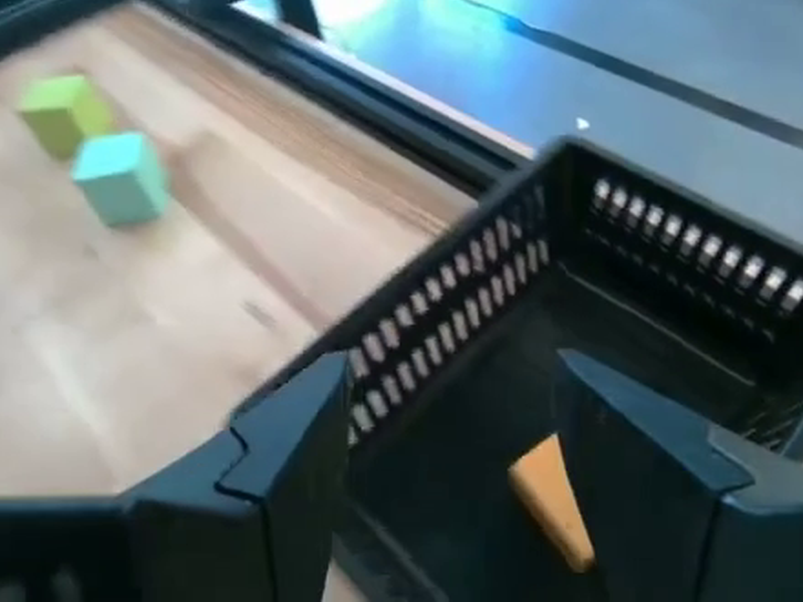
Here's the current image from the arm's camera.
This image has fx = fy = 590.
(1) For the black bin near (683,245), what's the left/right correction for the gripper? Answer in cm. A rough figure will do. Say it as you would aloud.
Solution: right by nine centimetres
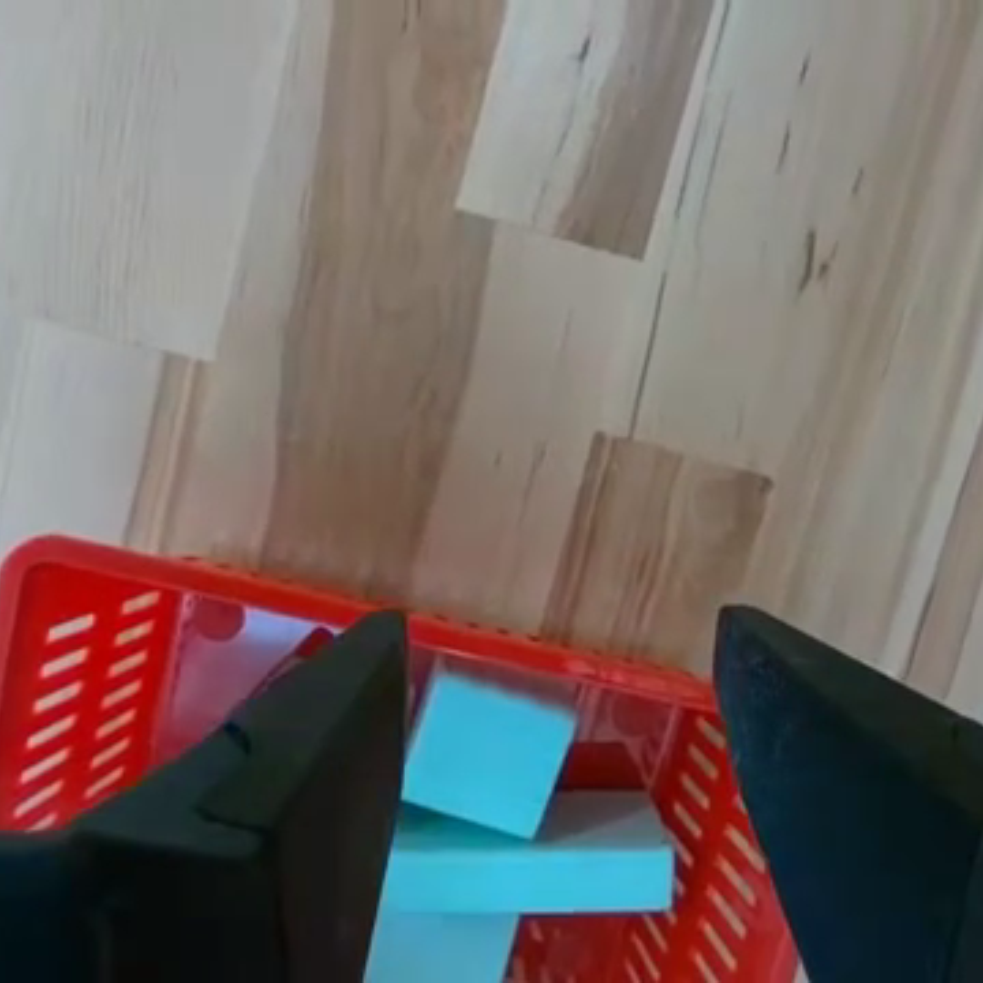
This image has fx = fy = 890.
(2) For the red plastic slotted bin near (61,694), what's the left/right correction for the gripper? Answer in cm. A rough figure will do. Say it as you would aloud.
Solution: left by nine centimetres
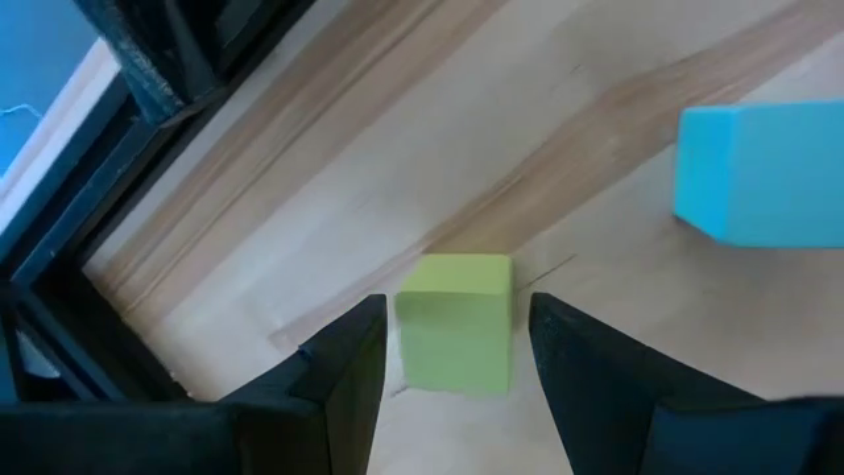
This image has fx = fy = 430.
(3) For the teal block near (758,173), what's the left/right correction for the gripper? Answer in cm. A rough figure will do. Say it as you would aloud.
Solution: right by six centimetres
